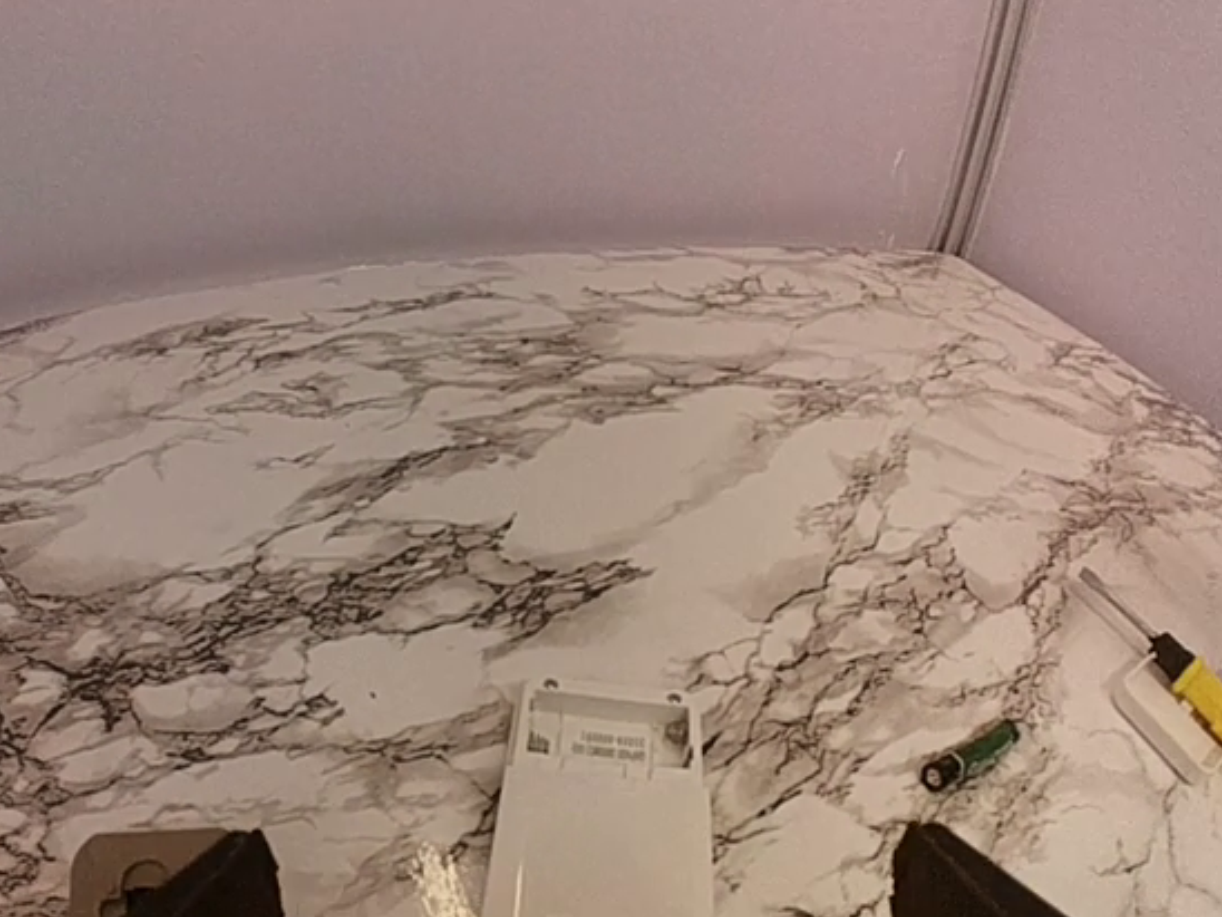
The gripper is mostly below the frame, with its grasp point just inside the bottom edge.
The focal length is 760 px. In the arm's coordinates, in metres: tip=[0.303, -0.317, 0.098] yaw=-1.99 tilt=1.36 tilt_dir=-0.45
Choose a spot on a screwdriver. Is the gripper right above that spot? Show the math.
Screwdriver: at (1220, 708)
Where the gripper would land: below the image
Gap right in the image ≈ 0.272 m
Gap up in the image ≈ 0.081 m
Image right, in the arm's axes = (cos(yaw), sin(yaw)) = (cos(-1.99), sin(-1.99)) = (-0.407, -0.913)
Image up, in the arm's axes = (-sin(yaw), cos(yaw)) = (0.913, -0.407)
Move = gap right × image right + gap up × image up = 0.272 × (-0.407, -0.913) + 0.081 × (0.913, -0.407) = (-0.037, -0.281) m
New position = tip + move = (0.303, -0.317) + (-0.037, -0.281) = (0.266, -0.598) m
Length of the move = √((-0.037)² + (-0.281)²) = 0.283 m
Lined up (within 0.02 m)? 0.283 ≥ 0.02, so no
